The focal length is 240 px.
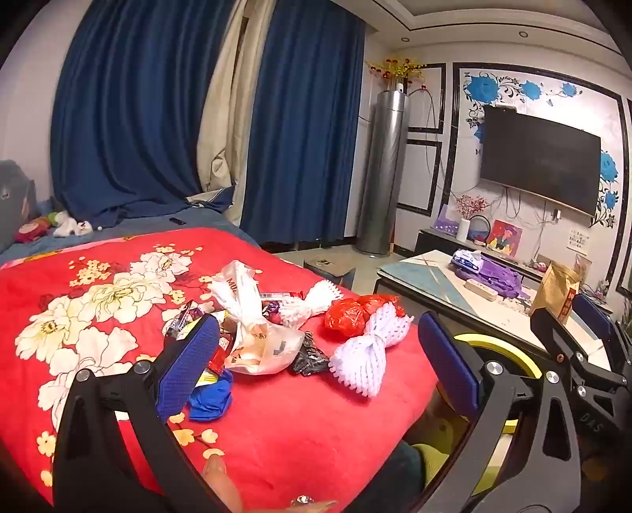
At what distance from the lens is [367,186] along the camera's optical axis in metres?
2.468

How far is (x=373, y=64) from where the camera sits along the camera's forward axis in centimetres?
210.3

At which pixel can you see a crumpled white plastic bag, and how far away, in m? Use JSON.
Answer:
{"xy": [253, 328], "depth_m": 0.231}

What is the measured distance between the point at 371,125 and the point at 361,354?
2693 millimetres

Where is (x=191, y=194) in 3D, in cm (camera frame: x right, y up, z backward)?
(-87.2, 39.7, -151.9)

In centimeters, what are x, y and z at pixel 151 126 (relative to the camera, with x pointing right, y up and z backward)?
(-110.4, 83.5, -120.1)

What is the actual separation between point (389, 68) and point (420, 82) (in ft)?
1.289

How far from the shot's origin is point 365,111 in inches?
90.33

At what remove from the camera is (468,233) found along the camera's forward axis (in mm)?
1959

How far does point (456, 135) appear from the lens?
1.949 m

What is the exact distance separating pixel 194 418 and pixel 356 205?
264.0 cm

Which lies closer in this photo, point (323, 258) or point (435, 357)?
point (435, 357)

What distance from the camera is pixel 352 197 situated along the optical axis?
2.571 m

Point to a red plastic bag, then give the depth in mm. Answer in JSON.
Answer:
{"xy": [348, 316], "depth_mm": 302}

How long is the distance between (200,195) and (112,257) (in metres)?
1.213

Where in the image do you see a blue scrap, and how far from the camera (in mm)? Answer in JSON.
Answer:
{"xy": [211, 399], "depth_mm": 166}

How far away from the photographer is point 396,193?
94.66 inches

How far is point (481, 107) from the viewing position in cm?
165.3

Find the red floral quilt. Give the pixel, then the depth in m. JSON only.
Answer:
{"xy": [277, 434], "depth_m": 0.165}

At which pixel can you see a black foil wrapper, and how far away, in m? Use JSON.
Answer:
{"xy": [310, 359], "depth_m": 0.248}

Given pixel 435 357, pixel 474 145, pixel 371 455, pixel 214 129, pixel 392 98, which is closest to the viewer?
pixel 435 357

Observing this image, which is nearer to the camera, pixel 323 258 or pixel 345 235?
pixel 323 258
